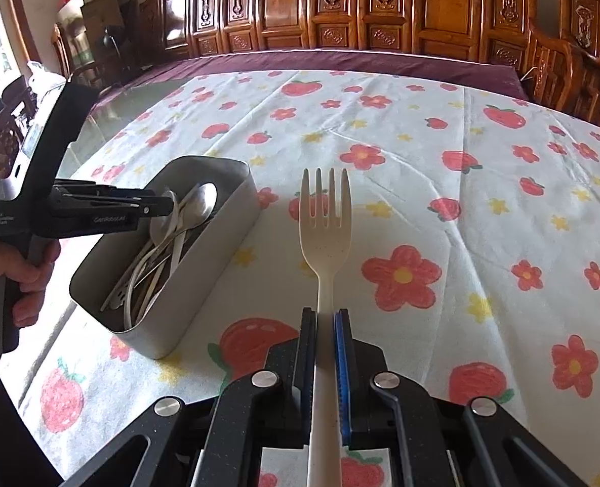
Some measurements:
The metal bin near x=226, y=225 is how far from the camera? I'd say 28.0 cm.
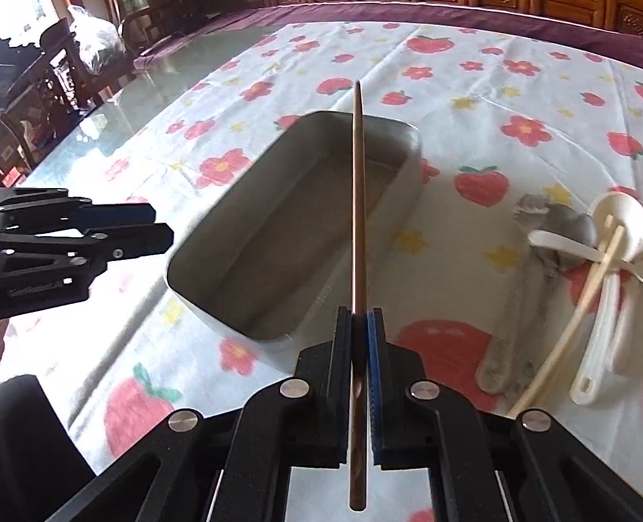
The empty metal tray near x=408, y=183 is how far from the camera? I'd say 25.5 cm.
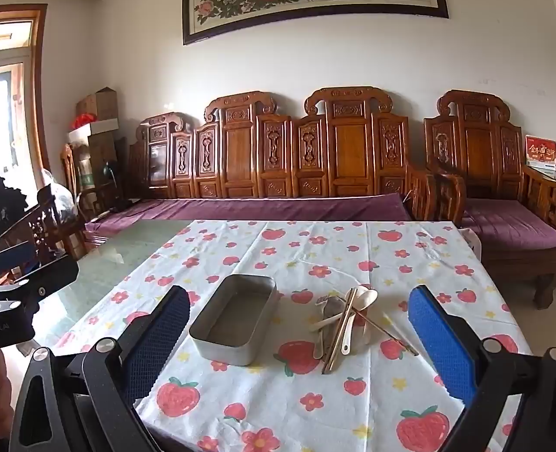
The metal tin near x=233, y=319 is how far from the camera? I'd say 53.8 cm.
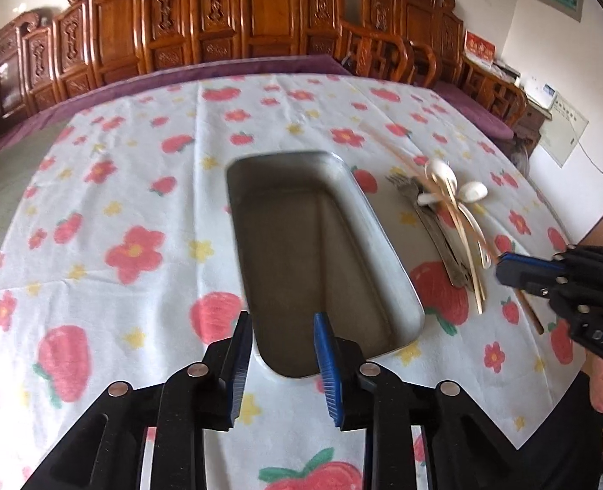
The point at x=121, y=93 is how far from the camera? I'd say 72.8 cm.
